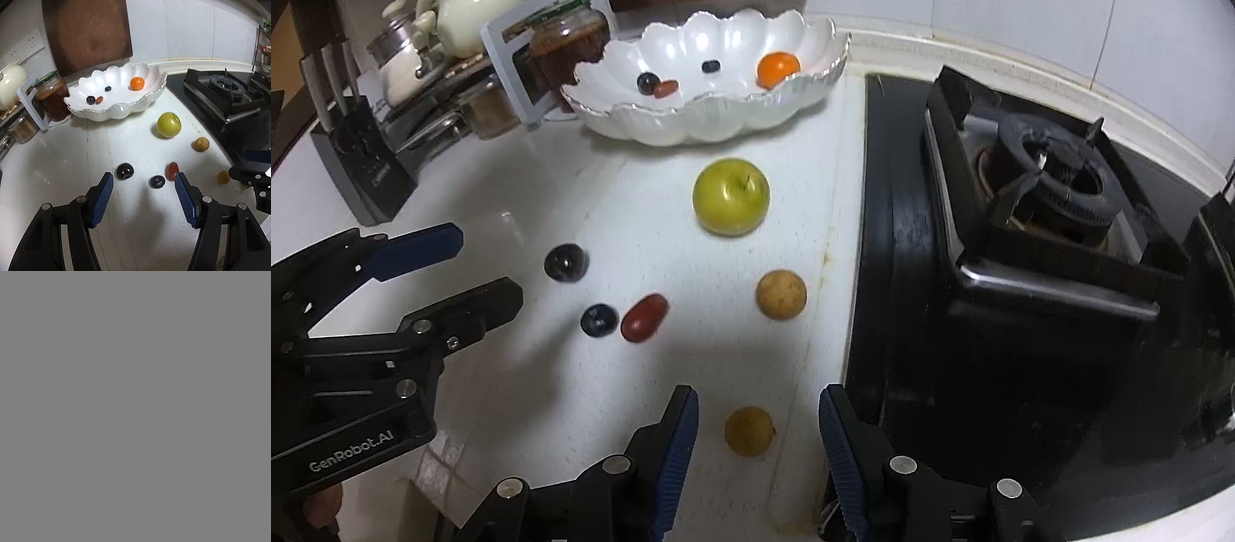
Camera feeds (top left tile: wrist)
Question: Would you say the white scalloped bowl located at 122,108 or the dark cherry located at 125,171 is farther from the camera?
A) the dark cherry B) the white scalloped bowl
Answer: B

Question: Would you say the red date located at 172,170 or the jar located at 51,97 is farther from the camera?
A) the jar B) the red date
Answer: A

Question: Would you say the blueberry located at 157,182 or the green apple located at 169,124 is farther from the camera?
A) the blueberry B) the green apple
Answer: B

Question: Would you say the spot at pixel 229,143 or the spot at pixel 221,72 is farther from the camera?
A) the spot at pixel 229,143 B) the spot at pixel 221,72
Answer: B

